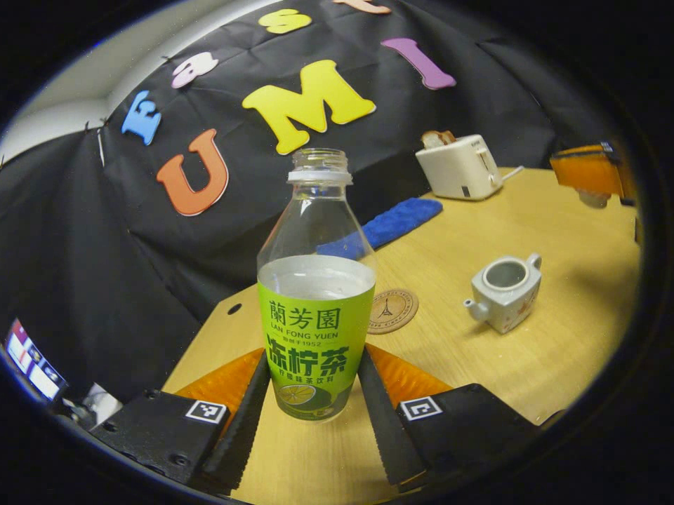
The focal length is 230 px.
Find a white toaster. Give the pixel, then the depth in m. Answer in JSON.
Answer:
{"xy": [460, 167], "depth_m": 0.409}

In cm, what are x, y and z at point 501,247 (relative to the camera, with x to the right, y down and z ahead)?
(26.0, -1.0, 28.3)

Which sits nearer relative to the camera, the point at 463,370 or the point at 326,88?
the point at 463,370

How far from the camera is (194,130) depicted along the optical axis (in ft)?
1.801

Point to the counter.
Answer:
(563, 351)

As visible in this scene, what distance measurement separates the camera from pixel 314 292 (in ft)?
0.294

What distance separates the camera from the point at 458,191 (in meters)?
0.467

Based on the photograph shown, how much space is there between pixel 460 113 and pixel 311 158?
79.0cm

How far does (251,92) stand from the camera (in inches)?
19.54

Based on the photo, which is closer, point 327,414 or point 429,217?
point 327,414

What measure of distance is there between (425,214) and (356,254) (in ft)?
1.478

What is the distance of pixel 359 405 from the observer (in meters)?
0.159

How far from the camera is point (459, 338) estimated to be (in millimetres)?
191

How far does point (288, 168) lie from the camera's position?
60.3 cm

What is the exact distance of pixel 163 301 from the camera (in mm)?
628

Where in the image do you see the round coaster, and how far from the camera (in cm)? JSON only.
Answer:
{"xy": [392, 311], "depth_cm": 28.0}

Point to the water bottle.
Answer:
(315, 308)

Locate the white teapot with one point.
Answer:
[505, 291]

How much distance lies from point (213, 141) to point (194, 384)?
0.762 metres

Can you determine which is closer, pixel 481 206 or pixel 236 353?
pixel 236 353

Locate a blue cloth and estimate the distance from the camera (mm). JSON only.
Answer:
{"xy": [384, 226], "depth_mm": 545}

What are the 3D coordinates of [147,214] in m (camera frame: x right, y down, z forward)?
(-0.705, -0.170, 0.609)

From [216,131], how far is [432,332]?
0.807 meters
